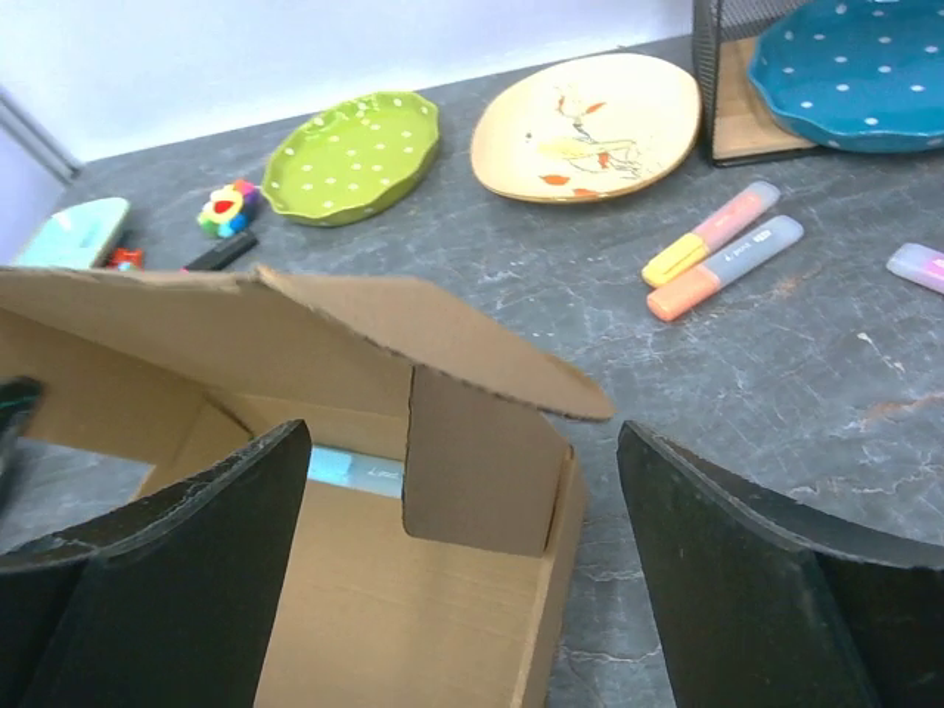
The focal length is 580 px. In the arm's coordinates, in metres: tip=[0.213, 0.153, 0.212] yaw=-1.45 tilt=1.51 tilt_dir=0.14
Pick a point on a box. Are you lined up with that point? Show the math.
Box: at (424, 598)
Spot straight below the gripper: (579, 610)
Offset right in the picture ≈ -0.087 m
Offset up in the picture ≈ 0.013 m
Picture right, in the arm's axes = (cos(yaw), sin(yaw)) = (cos(-1.45), sin(-1.45)) = (0.121, -0.993)
Picture up, in the arm's axes = (-sin(yaw), cos(yaw)) = (0.993, 0.121)
Move = offset right · picture right + offset up · picture up = -0.087 · (0.121, -0.993) + 0.013 · (0.993, 0.121) = (0.002, 0.088) m
New position = tip + move = (0.213, 0.153) + (0.002, 0.088) = (0.215, 0.241) m
Length of the move = √(0.002² + 0.088²) = 0.088 m
Lined up (within 0.02 m)? 0.088 ≥ 0.02, so no
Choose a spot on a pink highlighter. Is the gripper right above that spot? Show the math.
Pink highlighter: at (919, 264)
Spot straight below the gripper: (579, 610)
Offset right in the picture ≈ 0.229 m
Offset up in the picture ≈ 0.174 m
Picture right, in the arm's axes = (cos(yaw), sin(yaw)) = (cos(-1.45), sin(-1.45)) = (0.121, -0.993)
Picture up, in the arm's axes = (-sin(yaw), cos(yaw)) = (0.993, 0.121)
Move = offset right · picture right + offset up · picture up = 0.229 · (0.121, -0.993) + 0.174 · (0.993, 0.121) = (0.200, -0.206) m
New position = tip + move = (0.213, 0.153) + (0.200, -0.206) = (0.413, -0.053) m
Length of the move = √(0.200² + (-0.206)²) = 0.287 m
Lined up (within 0.02 m)? 0.287 ≥ 0.02, so no
